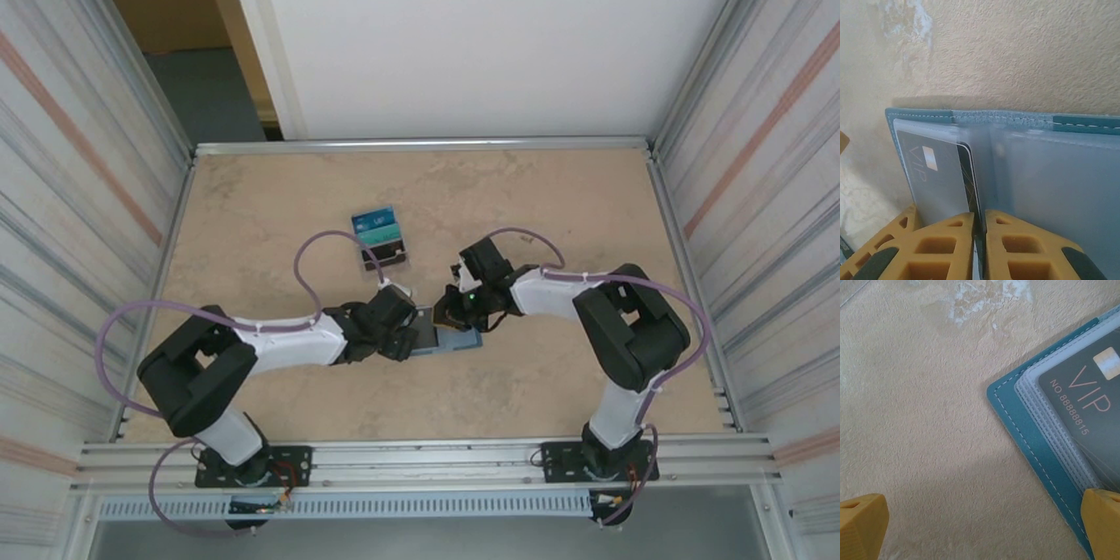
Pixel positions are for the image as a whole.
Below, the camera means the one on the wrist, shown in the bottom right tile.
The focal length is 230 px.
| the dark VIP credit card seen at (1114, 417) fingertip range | 0.06 m |
